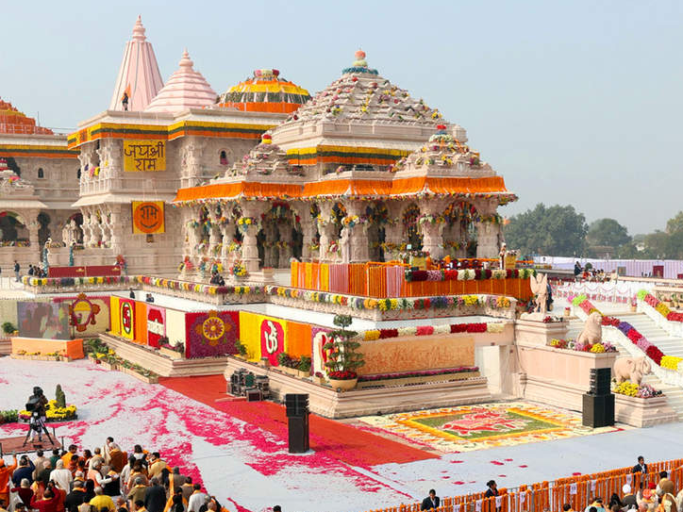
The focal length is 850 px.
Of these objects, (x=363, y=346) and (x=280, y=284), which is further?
(x=280, y=284)

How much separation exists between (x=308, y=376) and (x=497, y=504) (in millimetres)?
11709

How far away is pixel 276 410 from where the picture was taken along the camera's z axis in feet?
76.4

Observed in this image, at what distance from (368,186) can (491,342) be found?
10876mm

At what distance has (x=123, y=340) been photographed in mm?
34097

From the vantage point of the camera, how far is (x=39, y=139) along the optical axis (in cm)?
5685

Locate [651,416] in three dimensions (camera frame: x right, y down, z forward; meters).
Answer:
(7.53, 3.90, 21.16)

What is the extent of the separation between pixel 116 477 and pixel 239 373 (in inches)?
461

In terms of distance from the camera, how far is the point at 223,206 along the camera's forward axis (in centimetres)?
3984

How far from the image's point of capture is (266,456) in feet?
61.2

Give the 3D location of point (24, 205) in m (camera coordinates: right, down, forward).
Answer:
(-19.97, -3.21, 52.55)

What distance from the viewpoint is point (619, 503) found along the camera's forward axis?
1295cm

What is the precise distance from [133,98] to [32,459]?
155 ft

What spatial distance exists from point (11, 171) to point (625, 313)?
138ft

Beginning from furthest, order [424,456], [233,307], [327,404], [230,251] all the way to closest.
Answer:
[230,251]
[233,307]
[327,404]
[424,456]

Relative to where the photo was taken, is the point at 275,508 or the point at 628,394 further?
the point at 628,394

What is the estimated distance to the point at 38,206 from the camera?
173 ft

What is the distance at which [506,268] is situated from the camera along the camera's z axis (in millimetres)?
28556

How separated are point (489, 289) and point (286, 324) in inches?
265

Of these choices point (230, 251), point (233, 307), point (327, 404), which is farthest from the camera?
point (230, 251)

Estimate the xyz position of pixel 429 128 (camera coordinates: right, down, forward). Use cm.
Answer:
(435, -630, 4228)

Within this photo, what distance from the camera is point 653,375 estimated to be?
2418cm
